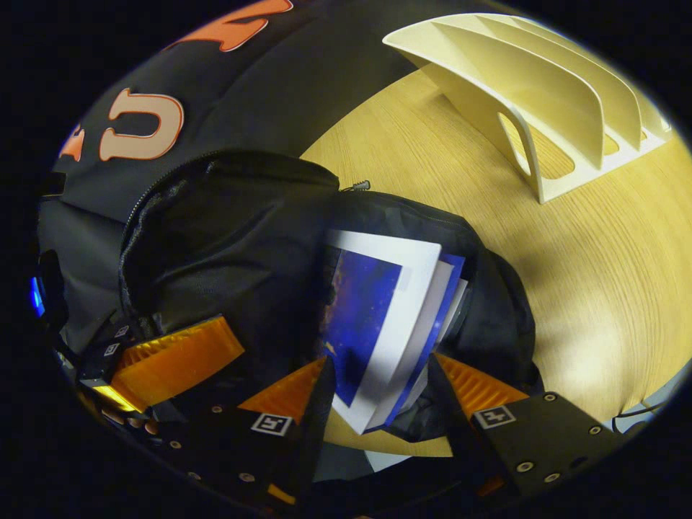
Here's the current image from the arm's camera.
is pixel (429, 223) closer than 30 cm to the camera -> yes
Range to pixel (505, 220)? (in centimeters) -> 18 cm
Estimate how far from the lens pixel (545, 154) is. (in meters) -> 0.15 m
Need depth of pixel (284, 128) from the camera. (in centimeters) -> 48 cm
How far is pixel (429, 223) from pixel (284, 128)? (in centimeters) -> 50 cm
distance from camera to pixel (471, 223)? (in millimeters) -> 208 mm
